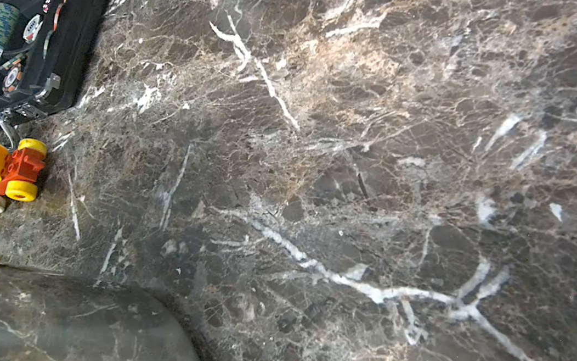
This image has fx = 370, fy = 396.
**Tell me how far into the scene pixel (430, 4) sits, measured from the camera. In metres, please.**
0.245 m.

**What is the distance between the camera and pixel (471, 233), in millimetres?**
185 mm.

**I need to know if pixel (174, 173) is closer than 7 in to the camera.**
No.

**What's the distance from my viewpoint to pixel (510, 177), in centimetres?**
18.4 cm.

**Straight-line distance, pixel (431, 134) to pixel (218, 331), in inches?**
7.0 in.

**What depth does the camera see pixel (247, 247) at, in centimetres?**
25.3 cm.

